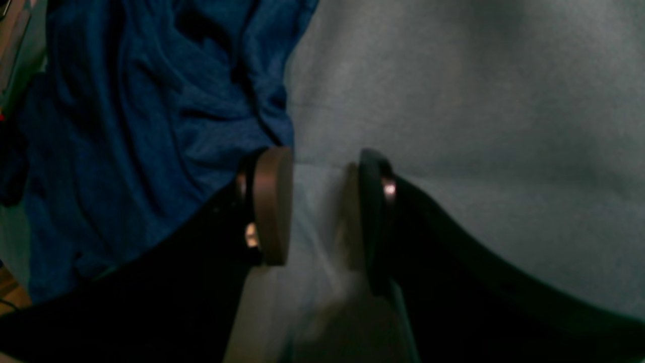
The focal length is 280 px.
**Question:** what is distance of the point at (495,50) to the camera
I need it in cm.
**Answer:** 10.8

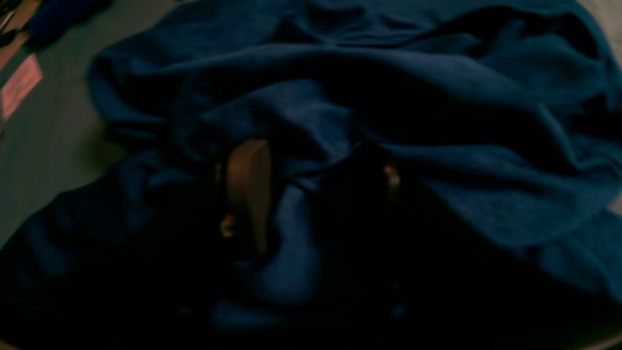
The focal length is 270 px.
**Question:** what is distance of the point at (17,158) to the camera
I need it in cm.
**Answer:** 26.6

